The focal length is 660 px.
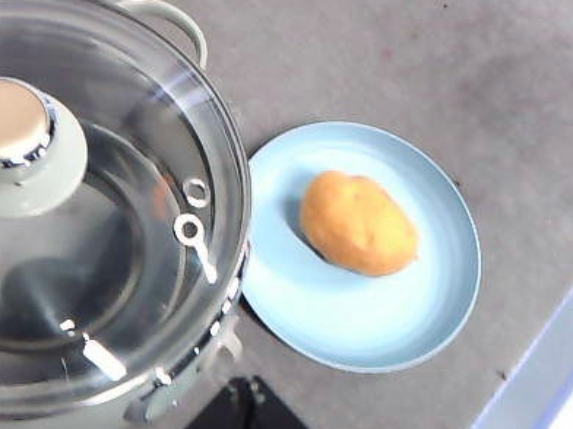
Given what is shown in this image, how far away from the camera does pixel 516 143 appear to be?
0.610 meters

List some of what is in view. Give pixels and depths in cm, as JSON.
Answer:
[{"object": "potato", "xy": [355, 221], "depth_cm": 46.8}, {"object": "plate", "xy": [426, 310], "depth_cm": 50.7}, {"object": "lid", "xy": [120, 133], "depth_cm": 44.3}]

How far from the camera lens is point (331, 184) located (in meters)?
0.479

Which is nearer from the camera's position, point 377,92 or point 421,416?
point 421,416

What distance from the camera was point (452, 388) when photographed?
0.496 m

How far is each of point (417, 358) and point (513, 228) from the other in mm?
163

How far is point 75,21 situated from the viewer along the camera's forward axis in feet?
1.286

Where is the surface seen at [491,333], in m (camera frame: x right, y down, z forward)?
(0.160, 0.093, 0.524)

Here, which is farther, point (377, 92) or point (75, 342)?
point (377, 92)

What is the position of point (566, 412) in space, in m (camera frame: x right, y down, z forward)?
(0.210, 0.149, 0.505)

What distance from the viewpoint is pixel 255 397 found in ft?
0.386

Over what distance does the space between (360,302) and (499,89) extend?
0.262 meters

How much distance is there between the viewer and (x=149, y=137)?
1.417ft

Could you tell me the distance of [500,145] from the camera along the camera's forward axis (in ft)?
1.985

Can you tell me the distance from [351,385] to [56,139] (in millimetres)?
282

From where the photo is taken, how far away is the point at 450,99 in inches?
24.11

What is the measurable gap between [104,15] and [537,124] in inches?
15.97

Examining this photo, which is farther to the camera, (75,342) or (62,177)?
(75,342)
